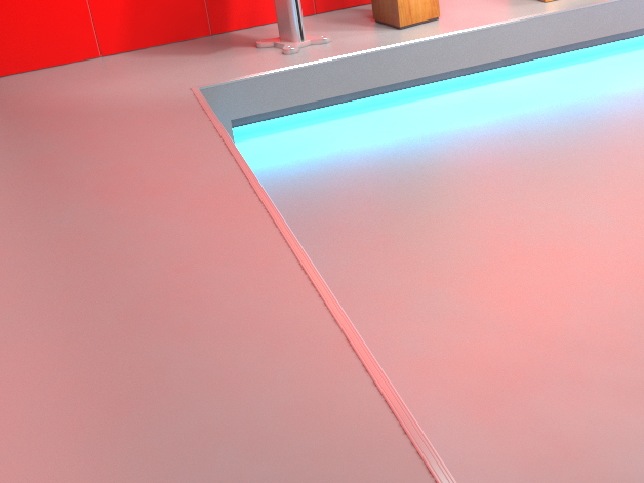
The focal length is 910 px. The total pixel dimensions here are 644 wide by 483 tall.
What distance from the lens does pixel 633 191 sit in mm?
2701

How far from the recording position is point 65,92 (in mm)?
3588

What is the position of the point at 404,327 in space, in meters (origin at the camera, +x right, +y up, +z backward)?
(0.20, -0.21, -2.23)

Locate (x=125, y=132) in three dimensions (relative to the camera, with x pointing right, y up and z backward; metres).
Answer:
(-0.66, 0.36, -3.05)

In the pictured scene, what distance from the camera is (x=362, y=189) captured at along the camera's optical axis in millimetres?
2990

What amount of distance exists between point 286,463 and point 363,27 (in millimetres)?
2754

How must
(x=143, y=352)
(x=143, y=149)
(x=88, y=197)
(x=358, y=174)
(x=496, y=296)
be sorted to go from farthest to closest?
(x=358, y=174) > (x=143, y=149) > (x=88, y=197) > (x=496, y=296) > (x=143, y=352)

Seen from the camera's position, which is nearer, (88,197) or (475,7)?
(88,197)

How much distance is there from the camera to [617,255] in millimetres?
2381

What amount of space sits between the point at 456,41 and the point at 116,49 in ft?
4.97

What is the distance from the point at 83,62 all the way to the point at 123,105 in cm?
79

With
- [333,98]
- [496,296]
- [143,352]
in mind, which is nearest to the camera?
[143,352]

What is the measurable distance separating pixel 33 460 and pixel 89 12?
2778 mm

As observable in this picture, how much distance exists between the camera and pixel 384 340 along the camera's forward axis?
2.19 metres

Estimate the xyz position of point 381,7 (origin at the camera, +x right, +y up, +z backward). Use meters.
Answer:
(0.26, 1.00, -3.85)

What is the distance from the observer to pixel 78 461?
1.55 meters

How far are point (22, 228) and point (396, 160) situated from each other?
4.26 ft

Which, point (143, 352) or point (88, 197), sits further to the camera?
point (88, 197)

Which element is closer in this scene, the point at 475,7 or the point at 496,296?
the point at 496,296

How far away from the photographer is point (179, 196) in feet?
8.20

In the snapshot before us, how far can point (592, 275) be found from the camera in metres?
2.31

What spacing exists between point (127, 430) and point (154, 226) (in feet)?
2.73

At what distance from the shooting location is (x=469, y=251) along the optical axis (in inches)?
99.0
